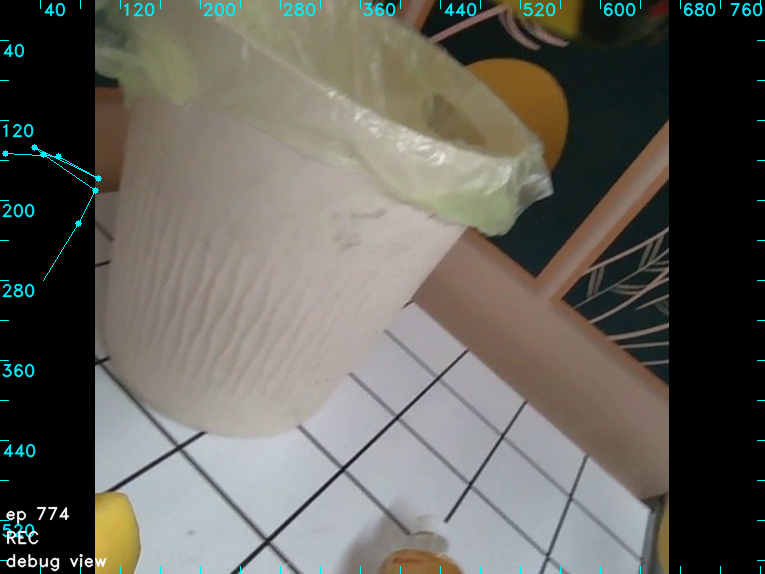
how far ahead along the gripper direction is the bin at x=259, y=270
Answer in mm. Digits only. 230
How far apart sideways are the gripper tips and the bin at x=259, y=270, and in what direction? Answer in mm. left 81
